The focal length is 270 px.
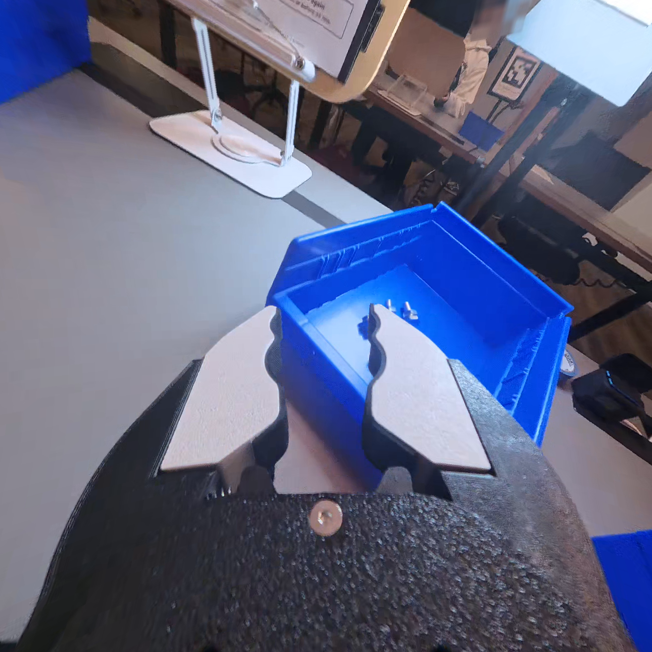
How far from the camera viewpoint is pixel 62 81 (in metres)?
0.397

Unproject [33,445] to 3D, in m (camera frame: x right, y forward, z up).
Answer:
(-0.175, 0.164, -0.072)

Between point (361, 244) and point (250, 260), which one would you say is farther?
point (250, 260)

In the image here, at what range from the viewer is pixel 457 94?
5.149ft

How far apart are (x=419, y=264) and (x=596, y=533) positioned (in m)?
0.387

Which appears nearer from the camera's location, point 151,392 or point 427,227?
point 151,392

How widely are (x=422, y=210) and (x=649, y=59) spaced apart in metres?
0.315

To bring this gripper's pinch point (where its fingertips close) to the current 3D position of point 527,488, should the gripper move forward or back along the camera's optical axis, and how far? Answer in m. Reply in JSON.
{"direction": "back", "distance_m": 0.087}

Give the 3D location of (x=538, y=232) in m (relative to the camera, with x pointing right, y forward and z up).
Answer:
(1.317, 1.696, 0.580)

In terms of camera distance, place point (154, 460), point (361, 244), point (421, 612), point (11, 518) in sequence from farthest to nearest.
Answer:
1. point (361, 244)
2. point (11, 518)
3. point (154, 460)
4. point (421, 612)

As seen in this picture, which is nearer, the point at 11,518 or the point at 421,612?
the point at 421,612

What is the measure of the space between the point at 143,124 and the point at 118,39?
1.155 ft

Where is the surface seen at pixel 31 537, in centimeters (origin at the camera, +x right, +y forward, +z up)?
(-15.4, 14.3, -11.1)

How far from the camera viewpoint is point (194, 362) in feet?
0.302

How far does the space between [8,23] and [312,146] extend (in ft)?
6.033

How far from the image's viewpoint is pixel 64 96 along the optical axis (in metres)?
0.379

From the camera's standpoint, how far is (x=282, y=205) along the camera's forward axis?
416mm

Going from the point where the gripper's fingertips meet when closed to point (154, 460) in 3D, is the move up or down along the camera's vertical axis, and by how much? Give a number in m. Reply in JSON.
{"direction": "down", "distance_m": 0.039}

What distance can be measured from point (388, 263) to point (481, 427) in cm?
34.0

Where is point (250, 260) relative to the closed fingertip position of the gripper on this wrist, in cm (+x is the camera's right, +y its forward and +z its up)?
(-8.9, 17.9, 6.9)

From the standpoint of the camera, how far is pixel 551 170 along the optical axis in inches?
71.48

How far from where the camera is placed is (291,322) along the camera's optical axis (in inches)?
8.95

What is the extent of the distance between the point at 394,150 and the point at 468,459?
2099 millimetres

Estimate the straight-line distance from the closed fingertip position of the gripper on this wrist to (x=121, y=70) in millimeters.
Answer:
664

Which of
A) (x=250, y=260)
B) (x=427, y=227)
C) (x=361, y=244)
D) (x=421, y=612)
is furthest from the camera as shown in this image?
(x=427, y=227)

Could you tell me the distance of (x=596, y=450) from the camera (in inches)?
15.65

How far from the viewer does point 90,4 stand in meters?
2.555
